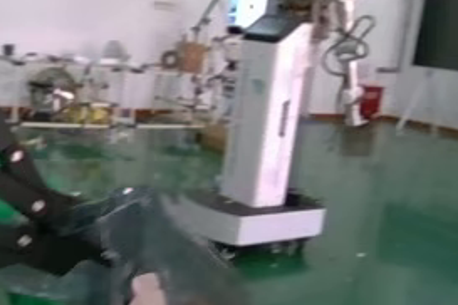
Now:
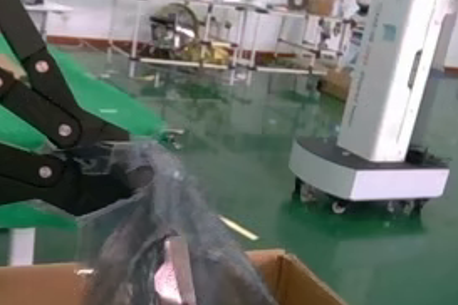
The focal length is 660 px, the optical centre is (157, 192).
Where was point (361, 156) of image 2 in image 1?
[244, 203]
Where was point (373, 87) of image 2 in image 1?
[249, 138]
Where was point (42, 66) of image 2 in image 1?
[17, 155]
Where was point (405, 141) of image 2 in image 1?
[282, 186]
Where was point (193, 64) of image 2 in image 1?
[75, 125]
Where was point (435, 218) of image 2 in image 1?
[316, 256]
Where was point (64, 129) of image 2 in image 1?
[38, 205]
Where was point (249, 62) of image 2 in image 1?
[129, 120]
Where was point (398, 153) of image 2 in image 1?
[277, 197]
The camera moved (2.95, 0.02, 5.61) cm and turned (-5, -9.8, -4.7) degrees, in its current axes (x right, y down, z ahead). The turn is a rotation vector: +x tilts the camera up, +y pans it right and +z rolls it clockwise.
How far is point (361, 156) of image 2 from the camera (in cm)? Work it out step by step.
Same point in image 1: (244, 203)
Lens distortion: small
Without the rotation = (244, 203) rotated by (5, 9.8, 4.7) degrees = (364, 157)
Shift in x = 364 - 361 = 3 px, too small to triangulate
Estimated depth ~ 306.4 cm
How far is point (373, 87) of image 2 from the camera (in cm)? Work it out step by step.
Same point in image 1: (249, 138)
Lens distortion: small
Without the rotation = (249, 138) rotated by (5, 9.8, 4.7) degrees = (377, 89)
Shift in x = 377 - 373 = 4 px, too small to triangulate
Estimated depth ~ 299.2 cm
